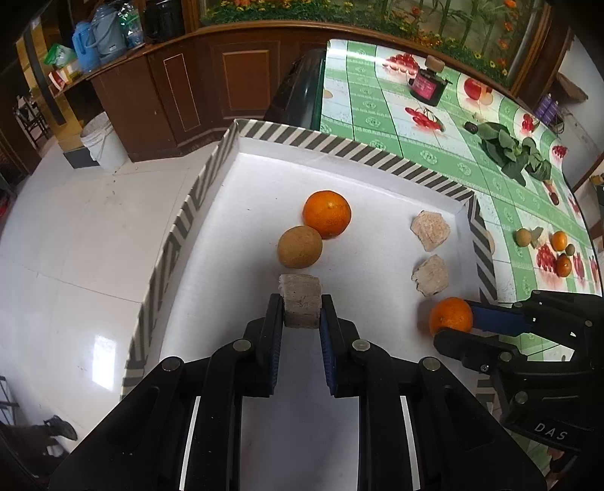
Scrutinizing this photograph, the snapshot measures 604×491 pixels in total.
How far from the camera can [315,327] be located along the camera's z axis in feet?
0.37

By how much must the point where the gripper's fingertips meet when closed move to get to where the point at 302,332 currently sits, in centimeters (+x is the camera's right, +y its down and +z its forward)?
(0.2, 1.8, 0.6)

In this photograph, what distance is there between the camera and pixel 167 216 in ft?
3.43

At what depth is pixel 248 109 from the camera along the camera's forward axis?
1.13 metres

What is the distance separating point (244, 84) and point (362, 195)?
1.18m

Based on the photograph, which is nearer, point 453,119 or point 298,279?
point 298,279

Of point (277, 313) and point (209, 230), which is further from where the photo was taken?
point (209, 230)

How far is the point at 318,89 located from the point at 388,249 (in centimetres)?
25.8

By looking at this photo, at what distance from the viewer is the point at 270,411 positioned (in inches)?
4.42

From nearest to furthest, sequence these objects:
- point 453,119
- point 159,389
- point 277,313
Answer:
point 159,389, point 277,313, point 453,119

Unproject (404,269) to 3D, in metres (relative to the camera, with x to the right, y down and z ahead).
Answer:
(0.080, 0.017, 0.164)

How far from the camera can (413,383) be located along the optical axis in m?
0.06

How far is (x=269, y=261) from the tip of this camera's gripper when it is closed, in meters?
0.04

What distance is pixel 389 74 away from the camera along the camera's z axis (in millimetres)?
346

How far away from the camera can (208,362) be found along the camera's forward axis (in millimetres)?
69

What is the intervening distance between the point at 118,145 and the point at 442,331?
5.719ft

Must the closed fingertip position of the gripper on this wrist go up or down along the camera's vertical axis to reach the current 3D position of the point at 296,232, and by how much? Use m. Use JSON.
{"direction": "up", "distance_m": 0.043}

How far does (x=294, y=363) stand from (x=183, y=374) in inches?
3.08

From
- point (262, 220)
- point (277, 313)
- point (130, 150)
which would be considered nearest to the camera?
point (277, 313)

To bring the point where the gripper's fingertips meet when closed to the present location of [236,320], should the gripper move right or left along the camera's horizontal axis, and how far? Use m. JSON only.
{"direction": "left", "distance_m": 0.038}

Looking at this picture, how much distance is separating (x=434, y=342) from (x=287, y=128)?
182mm

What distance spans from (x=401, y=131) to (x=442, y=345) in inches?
10.30

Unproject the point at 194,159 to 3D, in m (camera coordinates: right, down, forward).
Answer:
(-0.623, -0.518, 1.217)

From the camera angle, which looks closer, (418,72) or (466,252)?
(466,252)

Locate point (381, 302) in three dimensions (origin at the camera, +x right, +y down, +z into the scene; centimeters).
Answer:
(5.6, 3.8, 15.1)

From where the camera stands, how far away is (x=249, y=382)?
6.7 centimetres

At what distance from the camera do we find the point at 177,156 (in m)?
1.22
